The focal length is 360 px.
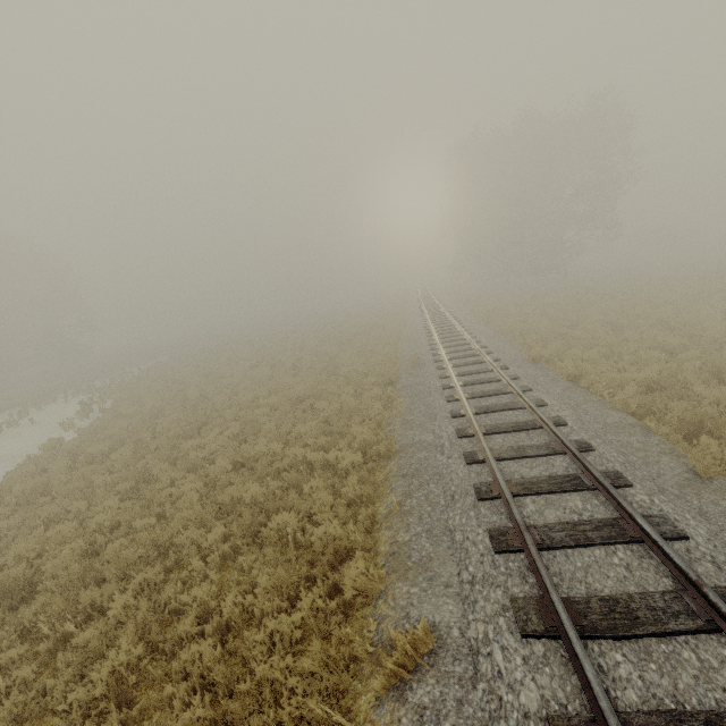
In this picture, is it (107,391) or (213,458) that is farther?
(107,391)

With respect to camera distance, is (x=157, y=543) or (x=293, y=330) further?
(x=293, y=330)

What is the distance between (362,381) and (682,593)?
39.6ft

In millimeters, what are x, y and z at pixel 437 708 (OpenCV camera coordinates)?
(747, 3472, 3648)

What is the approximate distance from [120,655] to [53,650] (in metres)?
2.04

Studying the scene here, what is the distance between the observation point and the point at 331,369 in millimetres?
18625

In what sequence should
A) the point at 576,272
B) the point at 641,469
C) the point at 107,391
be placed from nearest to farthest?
the point at 641,469 < the point at 107,391 < the point at 576,272

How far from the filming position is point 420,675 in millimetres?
3986

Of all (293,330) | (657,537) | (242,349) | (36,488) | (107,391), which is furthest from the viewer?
(293,330)

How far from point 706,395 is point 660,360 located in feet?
11.6

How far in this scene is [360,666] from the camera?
457cm

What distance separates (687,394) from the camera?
9227 mm

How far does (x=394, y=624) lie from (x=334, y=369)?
15.3 meters

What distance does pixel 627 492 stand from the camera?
19.3ft

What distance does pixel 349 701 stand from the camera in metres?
3.92

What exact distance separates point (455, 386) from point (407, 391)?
186 centimetres

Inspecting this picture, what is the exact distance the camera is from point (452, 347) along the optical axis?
17.9m

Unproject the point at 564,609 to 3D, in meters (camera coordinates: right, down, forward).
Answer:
(2.21, 2.71, 3.98)

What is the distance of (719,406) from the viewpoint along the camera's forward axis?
8.36m
